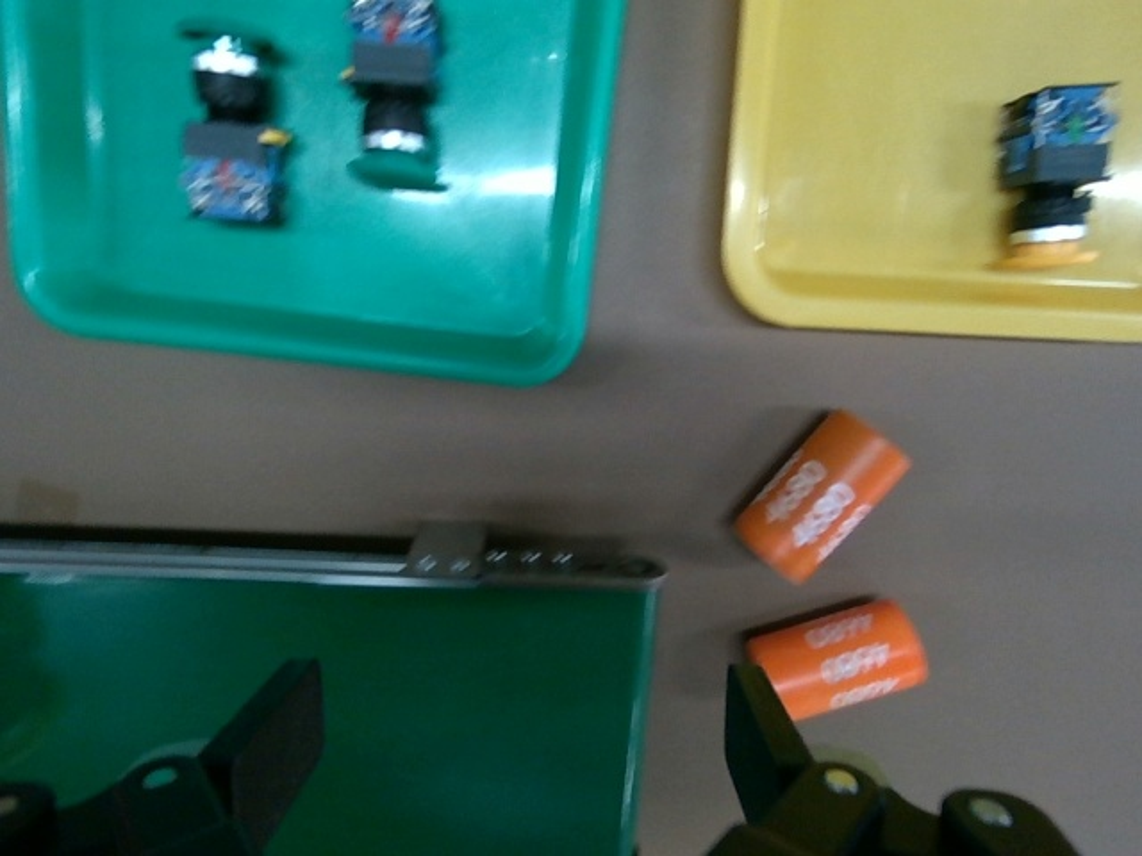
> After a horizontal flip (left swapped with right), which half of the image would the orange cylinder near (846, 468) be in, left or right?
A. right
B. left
B
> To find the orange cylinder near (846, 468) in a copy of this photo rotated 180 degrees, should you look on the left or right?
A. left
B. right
A
